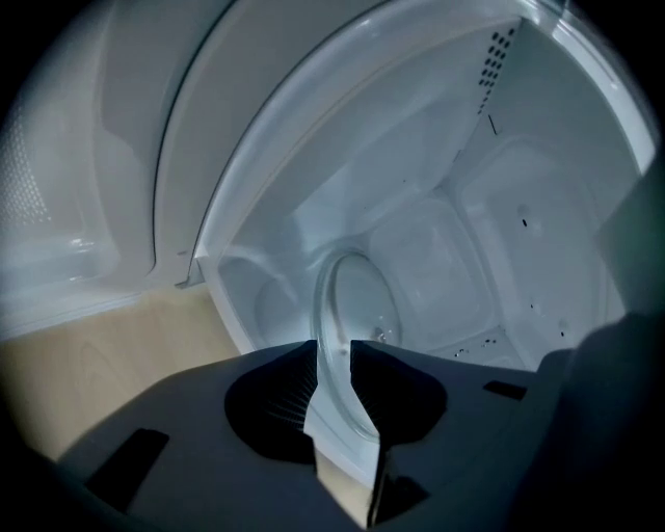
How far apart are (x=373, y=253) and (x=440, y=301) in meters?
0.156

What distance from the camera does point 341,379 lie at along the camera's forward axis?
0.131 m

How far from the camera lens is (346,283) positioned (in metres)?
0.207

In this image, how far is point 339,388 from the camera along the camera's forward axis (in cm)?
12.6

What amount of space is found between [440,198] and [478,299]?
0.187 m

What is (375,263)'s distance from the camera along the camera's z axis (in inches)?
11.55

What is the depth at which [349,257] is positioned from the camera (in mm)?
239

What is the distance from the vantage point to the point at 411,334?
0.272 m

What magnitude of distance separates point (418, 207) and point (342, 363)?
25.6 cm

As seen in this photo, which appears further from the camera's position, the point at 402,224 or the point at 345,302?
the point at 402,224

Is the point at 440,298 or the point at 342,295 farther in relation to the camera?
the point at 440,298

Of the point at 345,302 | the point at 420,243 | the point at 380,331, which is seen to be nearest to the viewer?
the point at 345,302

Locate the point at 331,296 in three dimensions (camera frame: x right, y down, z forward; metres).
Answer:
(-0.001, 0.035, 0.176)

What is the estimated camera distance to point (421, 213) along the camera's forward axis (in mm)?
238

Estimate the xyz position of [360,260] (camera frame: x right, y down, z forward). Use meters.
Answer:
(0.045, -0.010, 0.263)

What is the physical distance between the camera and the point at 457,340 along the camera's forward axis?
0.232 meters

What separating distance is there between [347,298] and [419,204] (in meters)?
0.196
